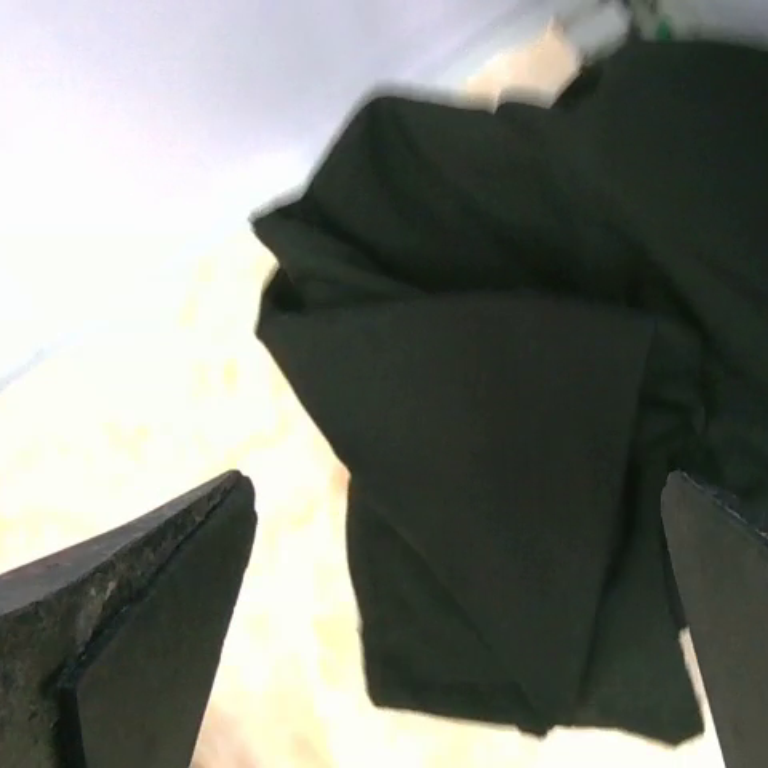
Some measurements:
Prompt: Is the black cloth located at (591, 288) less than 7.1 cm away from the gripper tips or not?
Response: No.

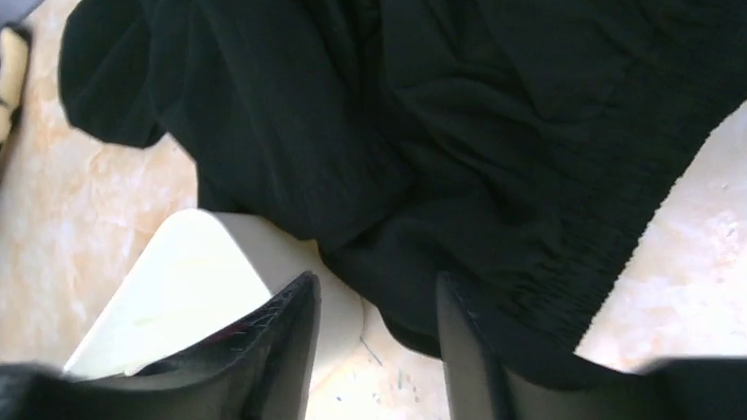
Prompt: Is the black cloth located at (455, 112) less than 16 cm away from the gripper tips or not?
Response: Yes.

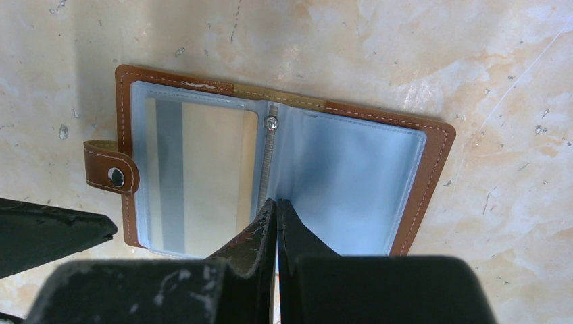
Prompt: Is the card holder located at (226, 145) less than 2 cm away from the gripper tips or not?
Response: No.

